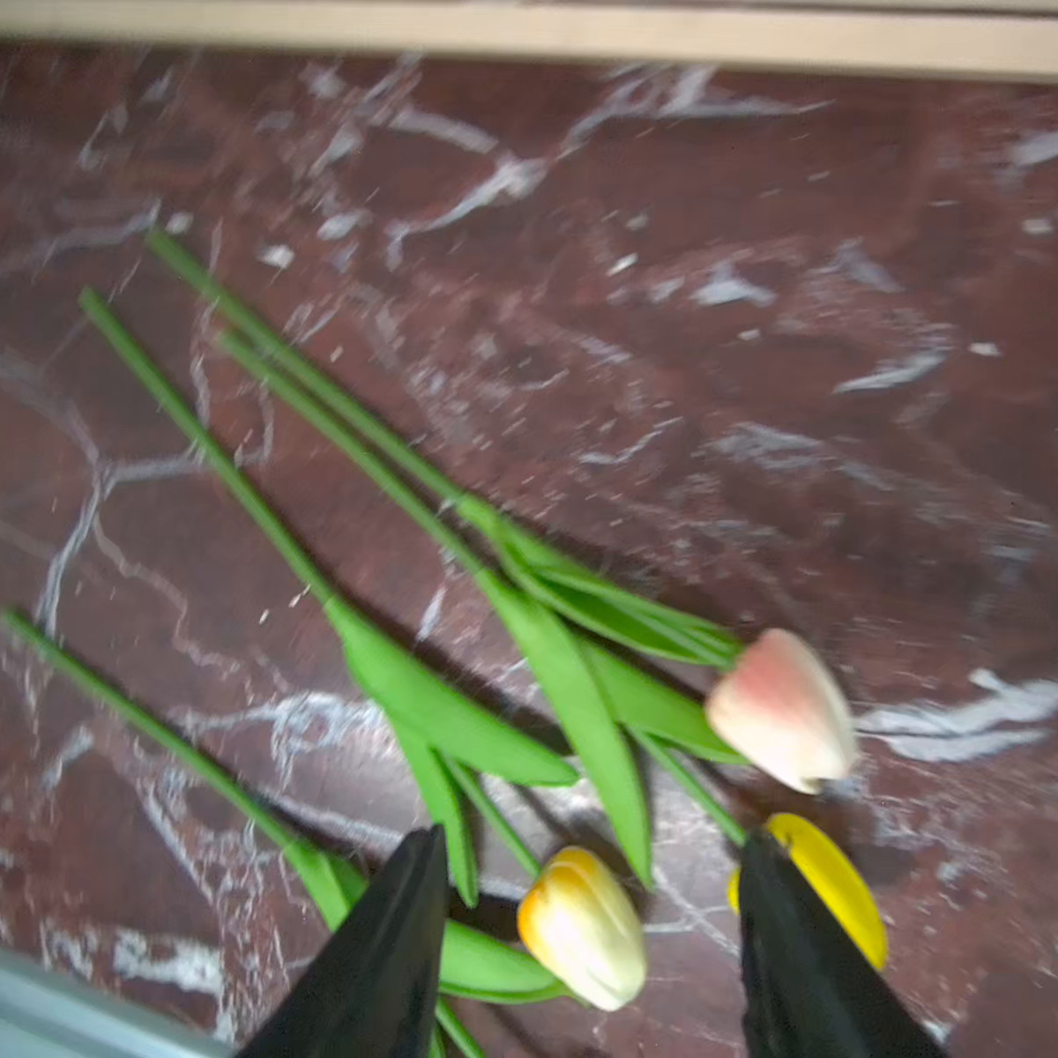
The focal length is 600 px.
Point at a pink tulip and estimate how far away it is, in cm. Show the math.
Location: (778, 711)
Edge pixels: (749, 759), (832, 677)
Size in pixels = √((832 − 749)² + (759 − 677)²) = 117 px
Actual size ≈ 3.5 cm
Depth = focal length × actual size / size in pixels = 600 × 3.5 / 117 = 17.9 cm
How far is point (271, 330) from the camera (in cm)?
24.4
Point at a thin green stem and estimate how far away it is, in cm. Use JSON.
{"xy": [683, 777], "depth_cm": 20.3}
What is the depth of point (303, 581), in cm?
24.0
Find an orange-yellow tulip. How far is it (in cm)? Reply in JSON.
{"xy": [577, 923], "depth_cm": 18.9}
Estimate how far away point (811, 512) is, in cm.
20.6
